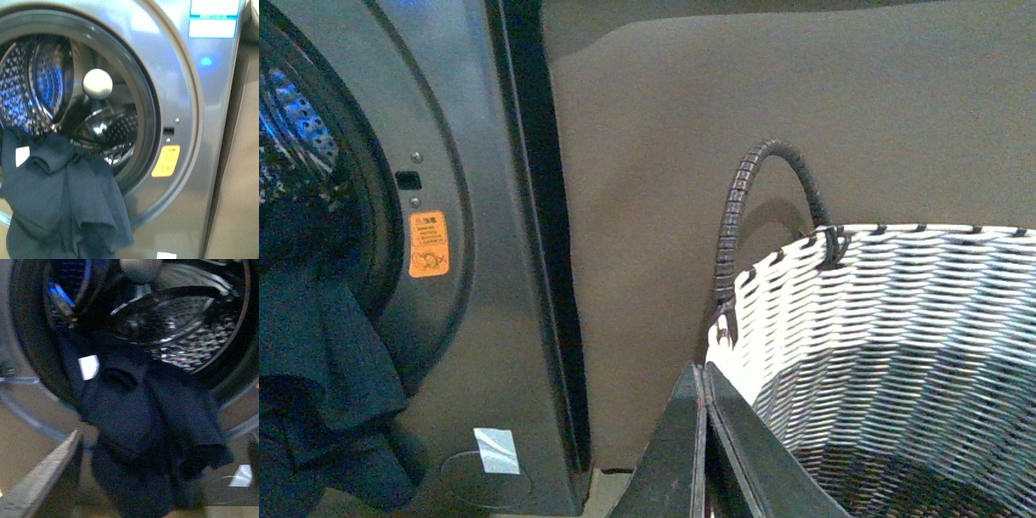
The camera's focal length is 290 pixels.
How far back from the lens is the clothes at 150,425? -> Approx. 465mm
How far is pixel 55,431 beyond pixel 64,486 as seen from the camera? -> Approx. 446mm
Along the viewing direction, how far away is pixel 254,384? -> Approx. 460mm
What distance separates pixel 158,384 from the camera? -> Approx. 491mm
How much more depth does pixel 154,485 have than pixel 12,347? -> Approx. 75mm
